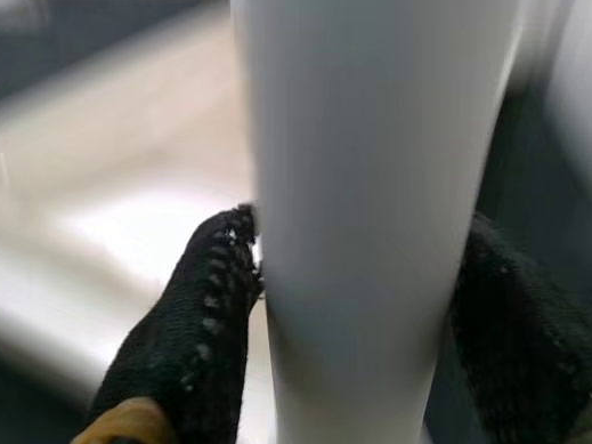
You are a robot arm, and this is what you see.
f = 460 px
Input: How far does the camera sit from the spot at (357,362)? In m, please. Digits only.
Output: 0.077
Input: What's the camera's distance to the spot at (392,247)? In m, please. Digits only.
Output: 0.065
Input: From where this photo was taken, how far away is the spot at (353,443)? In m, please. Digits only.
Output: 0.087
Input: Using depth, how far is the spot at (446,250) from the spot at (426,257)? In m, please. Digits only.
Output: 0.004
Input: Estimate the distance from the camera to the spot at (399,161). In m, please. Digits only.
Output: 0.058
